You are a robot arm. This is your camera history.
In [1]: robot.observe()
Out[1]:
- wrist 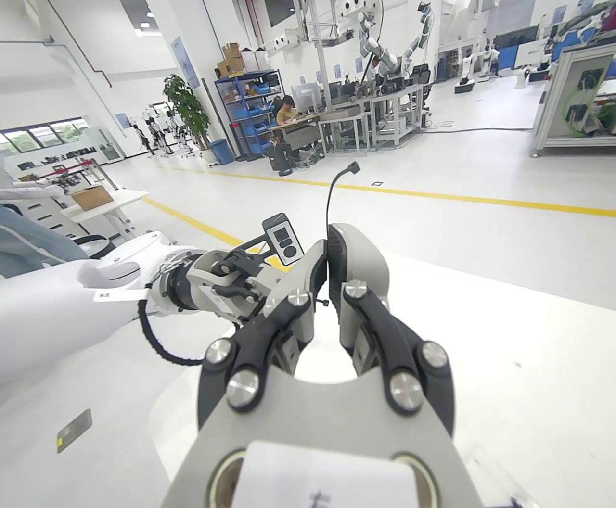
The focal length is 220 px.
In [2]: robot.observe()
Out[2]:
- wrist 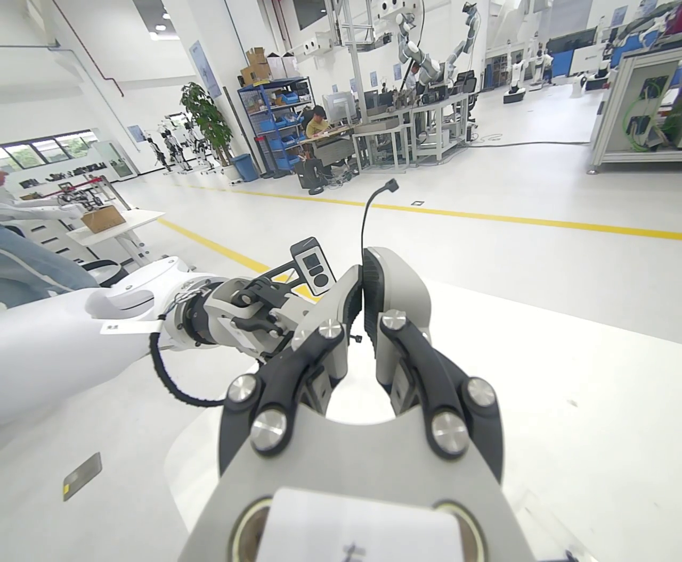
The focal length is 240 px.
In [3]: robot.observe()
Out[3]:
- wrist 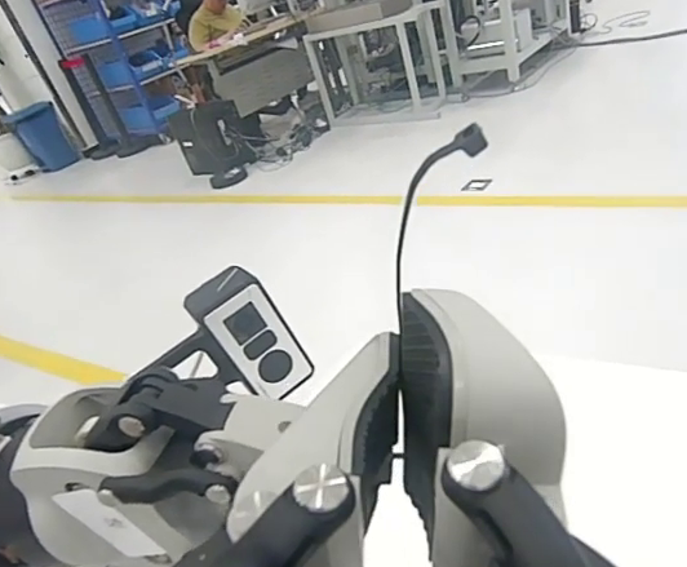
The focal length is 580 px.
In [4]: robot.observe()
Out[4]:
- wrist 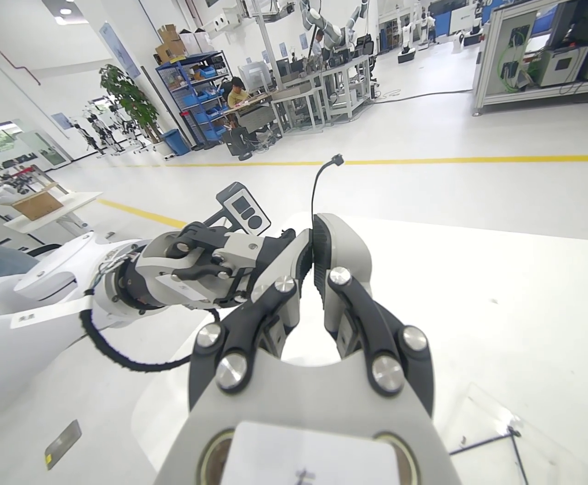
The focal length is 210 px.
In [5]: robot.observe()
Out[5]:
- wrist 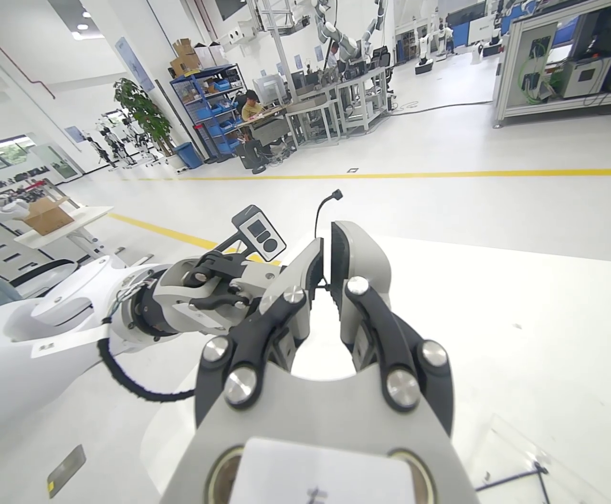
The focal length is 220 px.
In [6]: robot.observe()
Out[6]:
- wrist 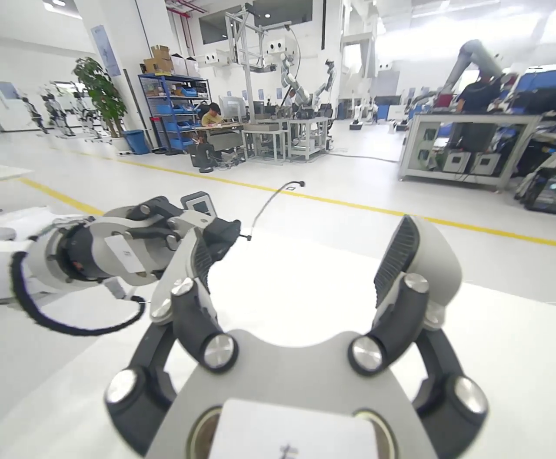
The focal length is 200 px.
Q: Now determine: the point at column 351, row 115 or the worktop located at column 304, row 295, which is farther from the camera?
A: the point at column 351, row 115
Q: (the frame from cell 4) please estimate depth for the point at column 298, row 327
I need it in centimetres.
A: 39 centimetres
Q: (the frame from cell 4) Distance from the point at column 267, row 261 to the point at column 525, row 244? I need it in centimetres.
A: 52 centimetres
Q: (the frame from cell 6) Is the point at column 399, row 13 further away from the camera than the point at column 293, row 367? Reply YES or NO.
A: YES
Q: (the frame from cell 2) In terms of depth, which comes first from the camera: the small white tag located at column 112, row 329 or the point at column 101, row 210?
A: the small white tag located at column 112, row 329
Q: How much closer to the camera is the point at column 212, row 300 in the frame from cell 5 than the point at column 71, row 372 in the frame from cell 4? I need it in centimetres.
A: 108 centimetres
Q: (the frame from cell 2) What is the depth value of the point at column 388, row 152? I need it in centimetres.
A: 416 centimetres
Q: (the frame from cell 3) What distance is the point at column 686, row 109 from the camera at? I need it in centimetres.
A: 278 centimetres
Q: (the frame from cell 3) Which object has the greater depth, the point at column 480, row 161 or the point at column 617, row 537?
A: the point at column 480, row 161
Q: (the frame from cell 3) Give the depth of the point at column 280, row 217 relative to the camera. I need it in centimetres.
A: 308 centimetres
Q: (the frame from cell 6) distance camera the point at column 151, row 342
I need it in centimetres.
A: 8 centimetres
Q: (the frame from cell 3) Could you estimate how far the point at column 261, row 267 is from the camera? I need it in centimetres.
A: 264 centimetres
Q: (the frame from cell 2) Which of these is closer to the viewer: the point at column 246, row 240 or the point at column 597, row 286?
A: the point at column 597, row 286
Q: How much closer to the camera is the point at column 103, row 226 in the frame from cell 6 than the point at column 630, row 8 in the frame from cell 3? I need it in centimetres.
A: 438 centimetres
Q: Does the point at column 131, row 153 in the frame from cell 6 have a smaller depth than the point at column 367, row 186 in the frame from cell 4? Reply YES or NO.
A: NO
